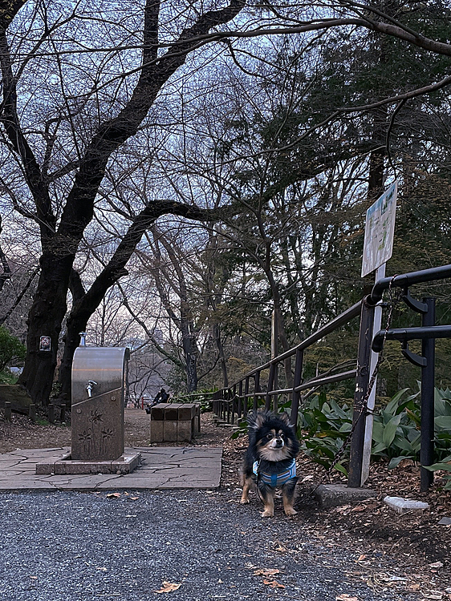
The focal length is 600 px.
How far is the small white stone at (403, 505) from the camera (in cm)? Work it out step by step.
Opposite edges: (383, 499), (428, 507)
Actual span ≈ 23.5 cm
Span in pixels = √((428 − 383)² + (507 − 499)²) = 46 px
Depth = focal length × actual span ÷ span in pixels = 600 × 23.5 ÷ 46 = 306.5 cm
